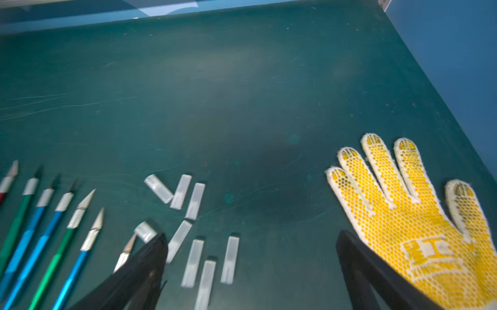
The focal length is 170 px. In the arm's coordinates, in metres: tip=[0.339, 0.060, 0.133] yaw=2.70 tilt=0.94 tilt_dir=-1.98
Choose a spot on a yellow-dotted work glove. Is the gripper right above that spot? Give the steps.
Yellow-dotted work glove: at (442, 255)
Where the gripper would land: (254, 243)
Offset right in the image ≈ 0.202 m
Offset up in the image ≈ -0.010 m
Image right, in the arm's axes = (cos(yaw), sin(yaw)) = (cos(2.70), sin(2.70)) = (-0.904, 0.427)
Image up, in the arm's axes = (-sin(yaw), cos(yaw)) = (-0.427, -0.904)
Move = offset right × image right + offset up × image up = 0.202 × (-0.904, 0.427) + (-0.010) × (-0.427, -0.904) = (-0.178, 0.095) m
Goal = tip + move = (0.339, 0.060) + (-0.178, 0.095) = (0.161, 0.155) m
Length of the move = √((-0.178)² + 0.095²) = 0.202 m
Lined up (within 0.02 m)? 0.202 ≥ 0.02, so no
